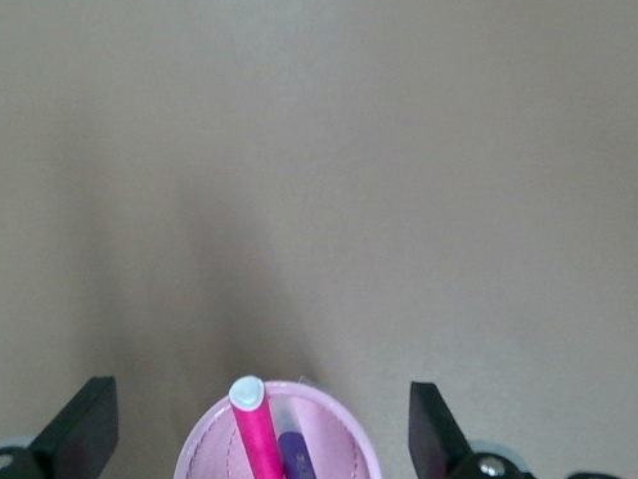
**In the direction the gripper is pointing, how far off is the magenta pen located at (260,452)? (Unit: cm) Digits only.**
3

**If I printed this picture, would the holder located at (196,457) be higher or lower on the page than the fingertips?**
lower

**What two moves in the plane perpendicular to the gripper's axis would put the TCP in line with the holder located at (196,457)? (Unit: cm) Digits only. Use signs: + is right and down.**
[-4, 6]

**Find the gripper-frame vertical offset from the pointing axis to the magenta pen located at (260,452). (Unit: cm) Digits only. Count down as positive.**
4

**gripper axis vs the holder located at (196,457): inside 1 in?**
no

